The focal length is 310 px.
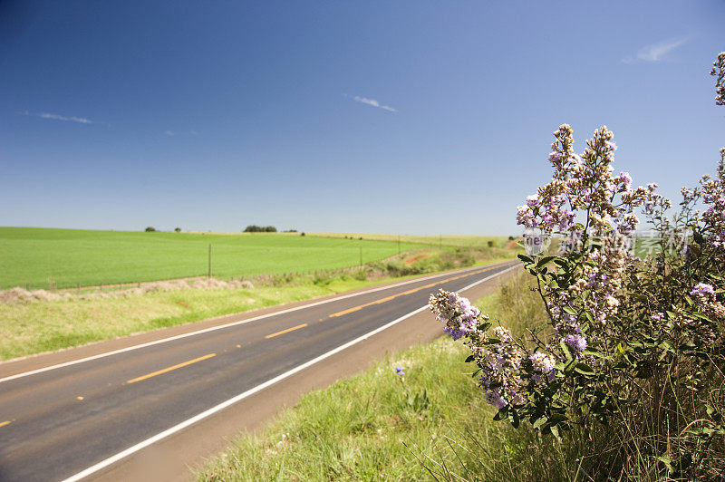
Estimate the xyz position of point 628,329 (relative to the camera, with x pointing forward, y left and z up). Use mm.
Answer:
(2260, -1921, -638)

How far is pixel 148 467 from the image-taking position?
196 inches

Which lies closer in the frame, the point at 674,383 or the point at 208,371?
the point at 674,383

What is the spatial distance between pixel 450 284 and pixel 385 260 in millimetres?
20794

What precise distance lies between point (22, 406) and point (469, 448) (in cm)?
910

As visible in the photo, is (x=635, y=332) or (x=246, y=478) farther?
(x=246, y=478)

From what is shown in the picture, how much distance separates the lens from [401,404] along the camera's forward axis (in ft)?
16.0

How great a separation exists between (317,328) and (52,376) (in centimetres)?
791

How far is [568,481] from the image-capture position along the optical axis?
2.17 meters

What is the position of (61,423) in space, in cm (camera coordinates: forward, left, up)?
(603, 581, -352)

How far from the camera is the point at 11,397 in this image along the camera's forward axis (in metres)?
7.03

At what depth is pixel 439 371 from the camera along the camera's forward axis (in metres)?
5.88

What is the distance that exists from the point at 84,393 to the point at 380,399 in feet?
22.9

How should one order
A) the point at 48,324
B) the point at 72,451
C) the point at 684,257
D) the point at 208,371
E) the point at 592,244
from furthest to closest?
the point at 48,324 → the point at 208,371 → the point at 72,451 → the point at 684,257 → the point at 592,244

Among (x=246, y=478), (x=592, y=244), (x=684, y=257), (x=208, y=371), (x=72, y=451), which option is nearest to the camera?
(x=592, y=244)

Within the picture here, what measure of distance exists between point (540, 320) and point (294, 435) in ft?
16.0

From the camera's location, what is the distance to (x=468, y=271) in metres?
36.8

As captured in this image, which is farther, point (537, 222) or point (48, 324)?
point (48, 324)

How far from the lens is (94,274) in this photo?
27625 mm

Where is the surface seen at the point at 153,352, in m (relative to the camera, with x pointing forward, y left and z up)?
(9.89, 6.60, -3.54)

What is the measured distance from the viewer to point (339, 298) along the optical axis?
20.6 meters

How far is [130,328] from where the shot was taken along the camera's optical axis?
12.4 meters

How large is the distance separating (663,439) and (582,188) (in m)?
1.79
